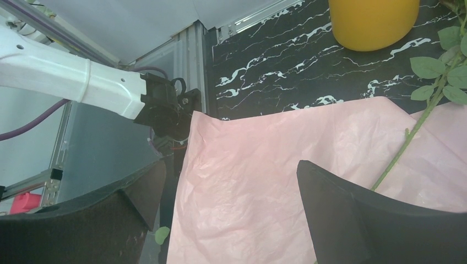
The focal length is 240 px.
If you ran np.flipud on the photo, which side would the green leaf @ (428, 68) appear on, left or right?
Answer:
Right.
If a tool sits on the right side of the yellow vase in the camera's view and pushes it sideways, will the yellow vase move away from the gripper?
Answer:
No.
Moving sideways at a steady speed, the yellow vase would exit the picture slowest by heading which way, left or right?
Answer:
Left.
